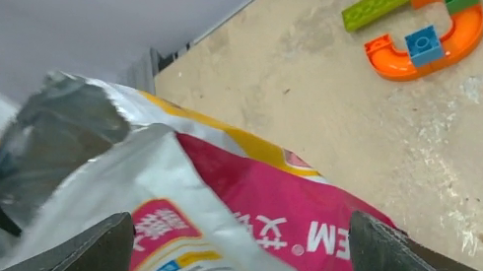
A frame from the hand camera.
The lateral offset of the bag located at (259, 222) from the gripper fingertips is 1.2 cm right.
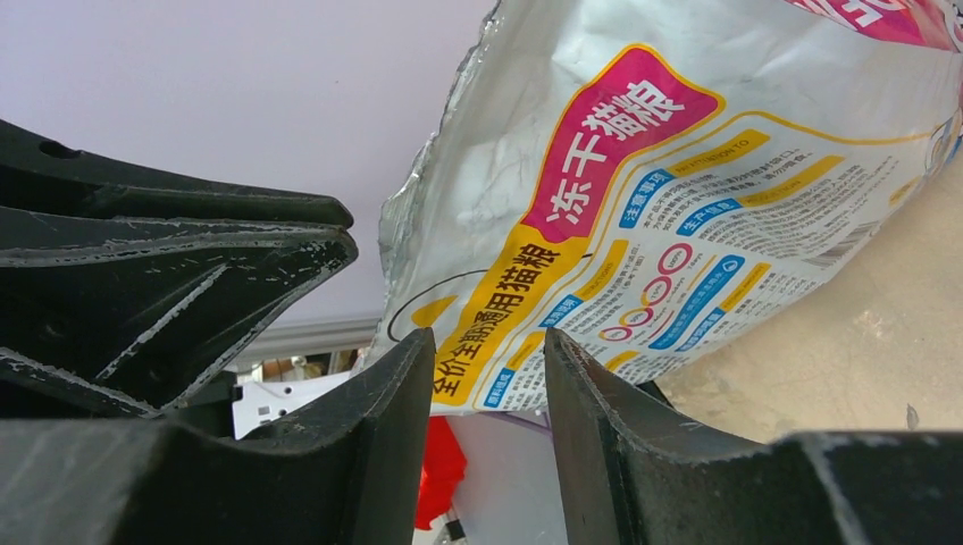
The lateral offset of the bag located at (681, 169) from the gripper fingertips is 7.0 cm right.
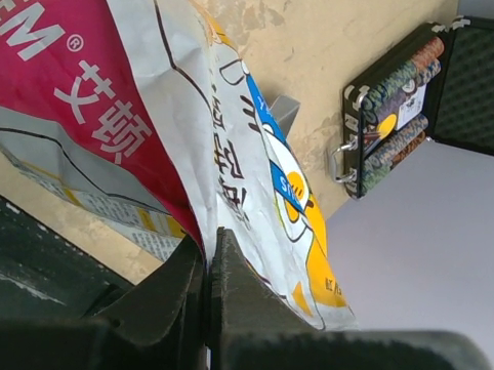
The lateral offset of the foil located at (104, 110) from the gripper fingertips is 4.2 cm left.
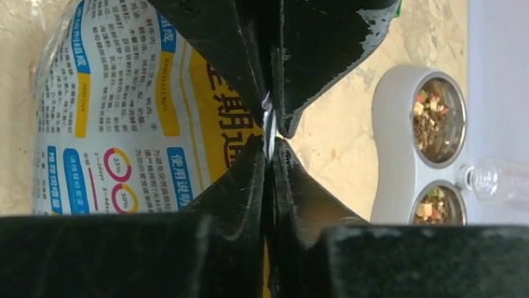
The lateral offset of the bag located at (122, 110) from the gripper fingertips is 7.1 cm left.
